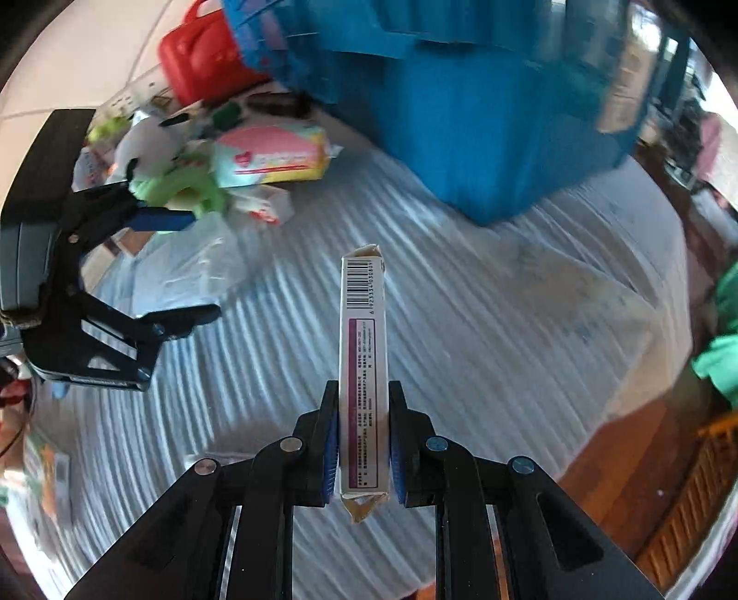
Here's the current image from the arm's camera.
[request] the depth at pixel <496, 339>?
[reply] 146 millimetres
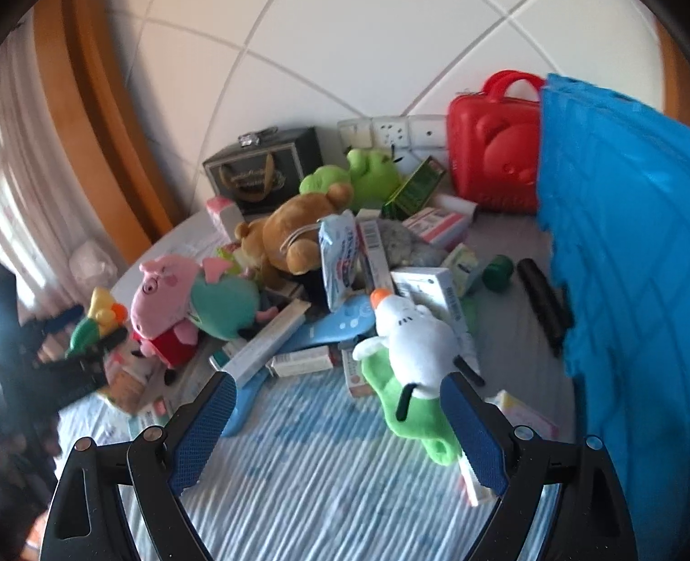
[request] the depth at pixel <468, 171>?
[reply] 459 millimetres
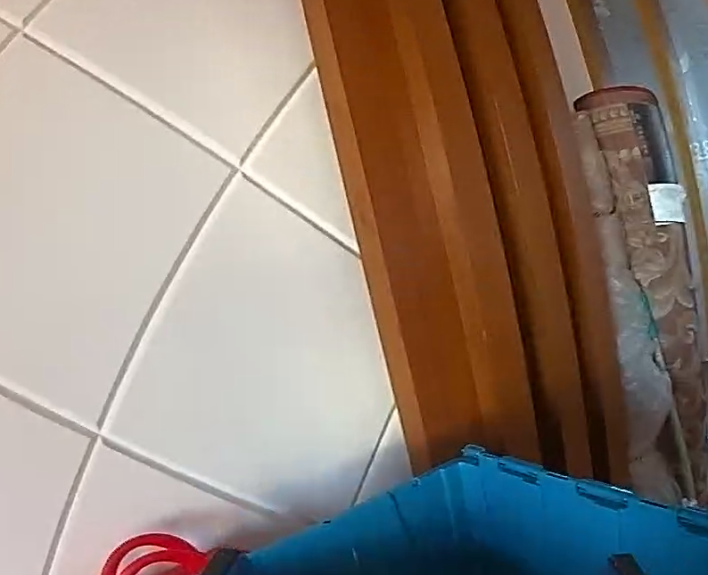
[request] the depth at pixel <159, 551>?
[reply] 586 millimetres
